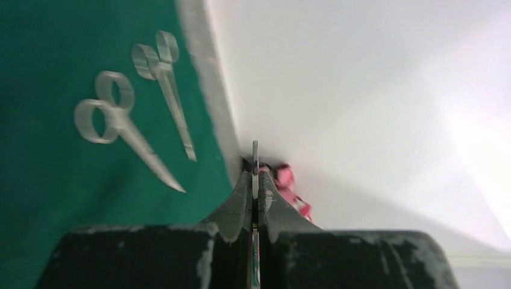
### Is the scissors at pixel (121, 126) further left than the gripper is?
A) Yes
B) No
A)

### If the gripper moves 10 cm in the direction it points, is it still short of the scissors at pixel (121, 126), or not?
A) No
B) Yes
A)

